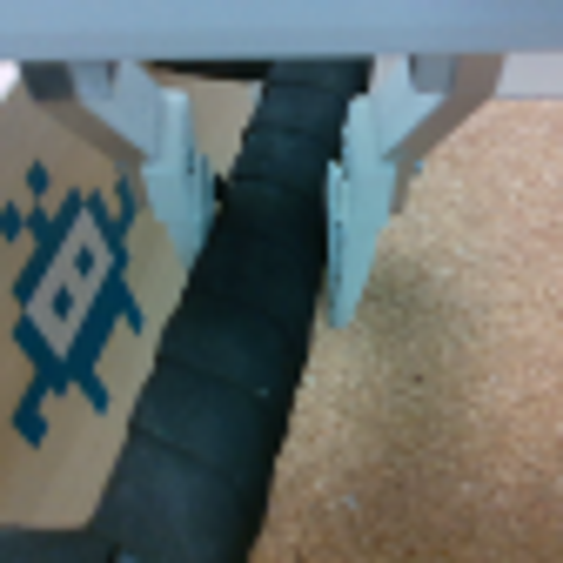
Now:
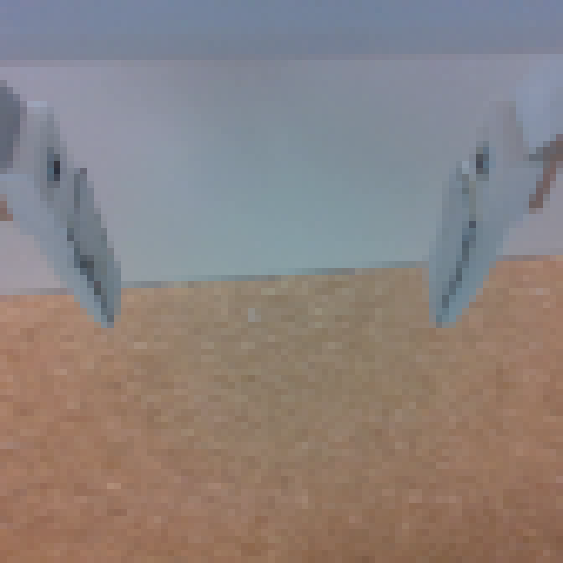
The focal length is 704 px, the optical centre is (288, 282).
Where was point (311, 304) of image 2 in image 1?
out of view
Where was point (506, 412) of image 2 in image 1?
out of view
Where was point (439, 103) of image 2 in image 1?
out of view
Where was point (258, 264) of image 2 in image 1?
out of view
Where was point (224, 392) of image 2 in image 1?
out of view
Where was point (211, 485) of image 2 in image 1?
out of view
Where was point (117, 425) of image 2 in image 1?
out of view
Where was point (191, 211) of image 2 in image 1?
out of view
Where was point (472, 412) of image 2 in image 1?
out of view
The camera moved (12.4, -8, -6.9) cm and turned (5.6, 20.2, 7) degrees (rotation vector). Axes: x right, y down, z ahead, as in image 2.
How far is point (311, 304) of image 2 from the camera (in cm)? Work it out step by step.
In image 1: out of view, so can't triangulate
Depth by eye ≈ 50.8 cm
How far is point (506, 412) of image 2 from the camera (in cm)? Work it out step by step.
In image 1: out of view, so can't triangulate
Depth by eye ≈ 44.5 cm
